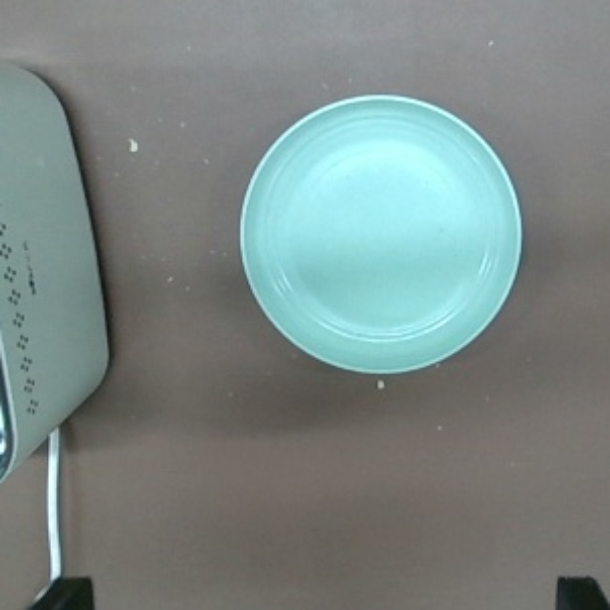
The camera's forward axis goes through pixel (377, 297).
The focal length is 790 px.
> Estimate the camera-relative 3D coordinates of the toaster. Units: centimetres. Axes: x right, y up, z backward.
(-20.7, 2.9, -46.3)
